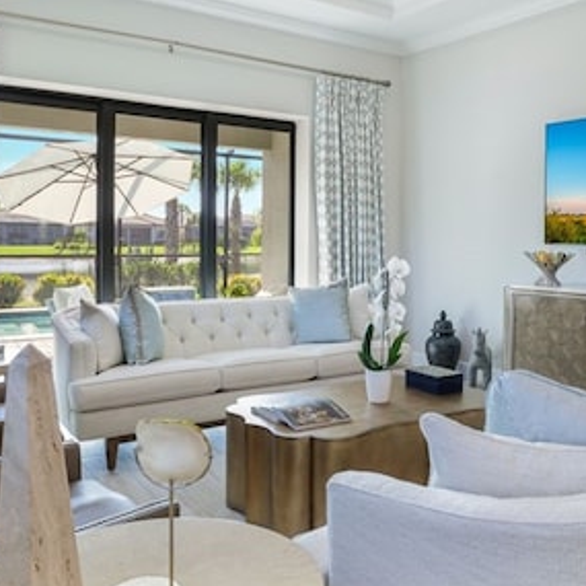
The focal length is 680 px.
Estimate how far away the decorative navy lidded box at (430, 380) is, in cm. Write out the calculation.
Edge pixels: (404, 375), (463, 385)
True size ≈ 27.5 cm
Size in pixels = √((463 − 404)² + (385 − 375)²) = 60 px
Depth = focal length × true size ÷ size in pixels = 680 × 27.5 ÷ 60 = 311.7 cm
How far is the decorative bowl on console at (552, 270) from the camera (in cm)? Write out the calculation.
Edge pixels: (524, 254), (574, 254)
True size ≈ 33.2 cm
Size in pixels = 574 − 524 = 50 px
Depth = focal length × true size ÷ size in pixels = 680 × 33.2 ÷ 50 = 451.5 cm
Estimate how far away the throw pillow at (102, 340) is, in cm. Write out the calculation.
Edge pixels: (91, 301), (104, 371)
True size ≈ 39.3 cm
Size in pixels = √((104 − 91)² + (371 − 301)²) = 71 px
Depth = focal length × true size ÷ size in pixels = 680 × 39.3 ÷ 71 = 376.4 cm
